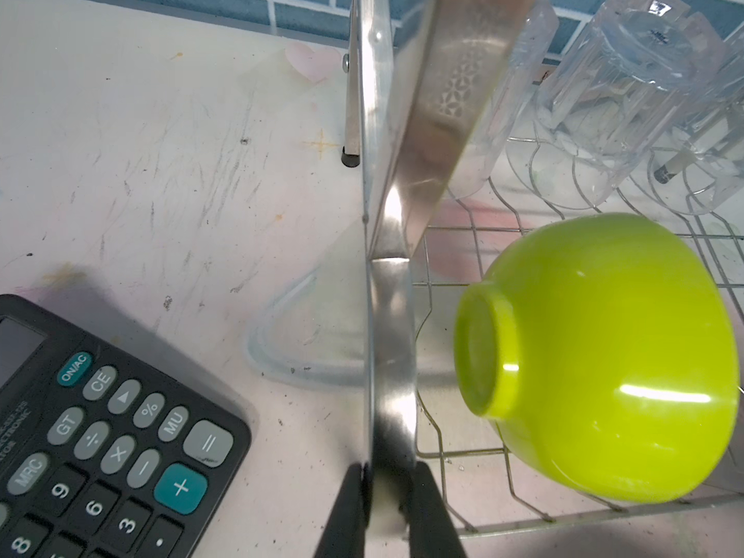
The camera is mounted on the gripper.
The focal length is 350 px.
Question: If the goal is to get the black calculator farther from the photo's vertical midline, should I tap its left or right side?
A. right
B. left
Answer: A.

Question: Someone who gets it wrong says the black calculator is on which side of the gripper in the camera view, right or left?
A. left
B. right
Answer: B.

